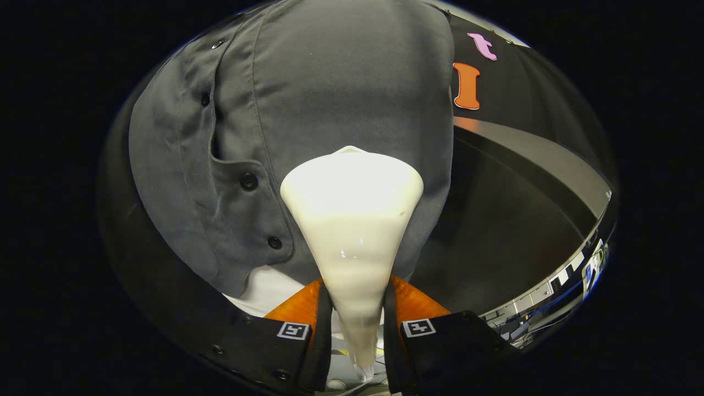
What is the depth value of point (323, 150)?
13.8 cm

